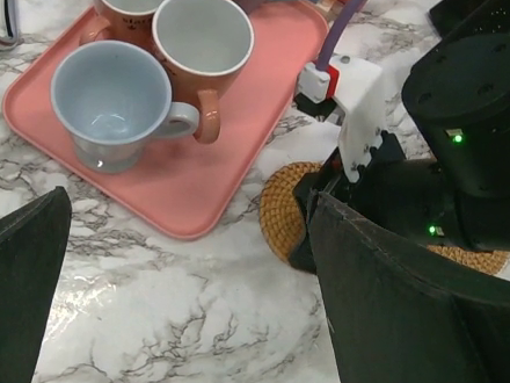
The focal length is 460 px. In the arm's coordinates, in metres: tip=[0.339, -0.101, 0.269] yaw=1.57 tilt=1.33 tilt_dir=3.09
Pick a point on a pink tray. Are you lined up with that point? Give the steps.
Pink tray: at (182, 186)
Going straight down, the gripper lands at: (136, 299)
Gap right in the picture: about 0.035 m
Gap up in the picture: about 0.098 m
Picture right, in the arm's axes = (cos(yaw), sin(yaw)) = (cos(1.57), sin(1.57)) = (0.001, 1.000)
Picture up, in the arm's axes = (-sin(yaw), cos(yaw)) = (-1.000, 0.001)
Move = gap right * picture right + gap up * picture up = 0.035 * (0.001, 1.000) + 0.098 * (-1.000, 0.001) = (-0.098, 0.035) m
Target = tip + move = (0.339, -0.101) + (-0.098, 0.035) = (0.241, -0.066) m
Length of the move = sqrt((-0.098)^2 + 0.035^2) = 0.104 m
Lined up (within 0.02 m)? 0.104 >= 0.02, so no
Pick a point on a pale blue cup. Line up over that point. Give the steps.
Pale blue cup: at (109, 91)
Going straight down, the gripper lands at: (136, 299)
Gap right in the picture: about -0.037 m
Gap up in the picture: about 0.156 m
Picture right, in the arm's axes = (cos(yaw), sin(yaw)) = (cos(1.57), sin(1.57)) = (0.001, 1.000)
Picture up, in the arm's axes = (-sin(yaw), cos(yaw)) = (-1.000, 0.001)
Move = gap right * picture right + gap up * picture up = -0.037 * (0.001, 1.000) + 0.156 * (-1.000, 0.001) = (-0.156, -0.037) m
Target = tip + move = (0.339, -0.101) + (-0.156, -0.037) = (0.183, -0.138) m
Length of the move = sqrt((-0.156)^2 + (-0.037)^2) = 0.160 m
Already lined up (within 0.02 m)? 0.160 >= 0.02, so no
